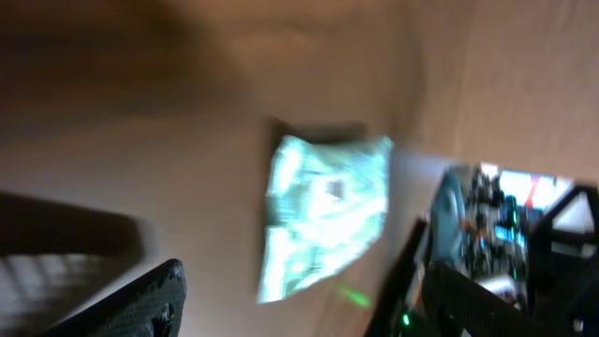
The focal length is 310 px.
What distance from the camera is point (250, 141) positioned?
0.425 feet

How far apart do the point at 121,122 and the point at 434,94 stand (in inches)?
17.83

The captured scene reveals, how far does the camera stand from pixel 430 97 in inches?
16.92

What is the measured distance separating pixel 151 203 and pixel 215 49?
0.06 m

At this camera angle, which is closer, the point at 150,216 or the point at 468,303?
the point at 468,303

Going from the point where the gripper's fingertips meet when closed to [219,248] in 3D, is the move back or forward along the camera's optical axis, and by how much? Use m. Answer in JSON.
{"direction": "forward", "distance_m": 0.031}

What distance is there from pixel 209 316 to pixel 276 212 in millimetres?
54

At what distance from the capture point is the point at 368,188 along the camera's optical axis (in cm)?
19.7

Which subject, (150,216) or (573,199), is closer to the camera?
(150,216)

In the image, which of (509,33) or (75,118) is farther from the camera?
(509,33)

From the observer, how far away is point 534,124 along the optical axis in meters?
0.68

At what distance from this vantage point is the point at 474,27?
65.3 cm

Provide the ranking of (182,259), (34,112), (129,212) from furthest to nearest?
1. (182,259)
2. (129,212)
3. (34,112)

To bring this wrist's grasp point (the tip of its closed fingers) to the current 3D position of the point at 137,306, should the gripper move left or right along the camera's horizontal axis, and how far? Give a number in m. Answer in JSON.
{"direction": "left", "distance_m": 0.038}

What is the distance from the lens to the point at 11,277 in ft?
0.23

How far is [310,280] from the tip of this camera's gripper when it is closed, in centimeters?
8.5

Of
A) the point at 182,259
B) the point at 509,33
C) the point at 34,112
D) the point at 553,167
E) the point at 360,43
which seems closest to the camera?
the point at 34,112

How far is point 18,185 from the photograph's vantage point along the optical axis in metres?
0.07

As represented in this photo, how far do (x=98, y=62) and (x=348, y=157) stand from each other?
5.20 inches

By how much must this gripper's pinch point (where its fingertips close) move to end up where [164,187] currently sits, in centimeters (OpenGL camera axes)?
(-4.4, 2.8, -0.3)

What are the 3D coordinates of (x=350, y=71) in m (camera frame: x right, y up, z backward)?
(0.031, 0.063, -0.196)

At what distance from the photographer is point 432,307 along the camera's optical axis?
0.287ft

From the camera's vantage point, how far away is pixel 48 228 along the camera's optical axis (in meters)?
0.07

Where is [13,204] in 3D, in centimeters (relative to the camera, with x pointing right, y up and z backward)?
(-6.5, -0.8, -6.7)

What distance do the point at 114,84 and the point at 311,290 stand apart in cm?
18.3

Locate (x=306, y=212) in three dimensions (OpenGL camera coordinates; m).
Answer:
(0.002, -0.023, -0.160)

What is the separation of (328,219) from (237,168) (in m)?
0.07
